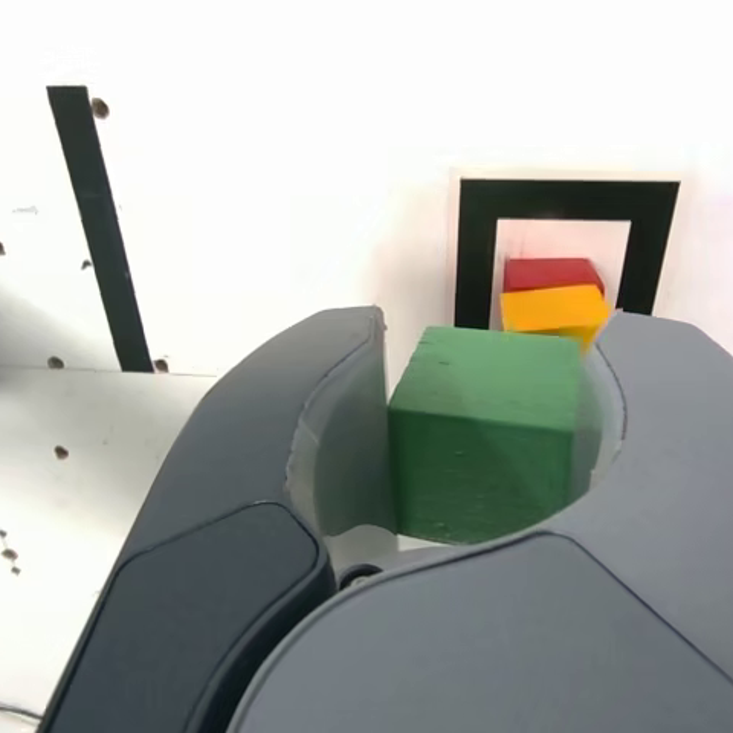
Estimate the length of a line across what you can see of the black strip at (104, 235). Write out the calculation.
True size ≈ 14.8 cm
Edges: (66, 87), (140, 371)
Size in pixels = √((140 - 66)² + (371 - 87)²) = 293 px
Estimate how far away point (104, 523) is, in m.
0.405
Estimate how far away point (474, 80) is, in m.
0.254
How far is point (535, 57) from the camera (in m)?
0.247
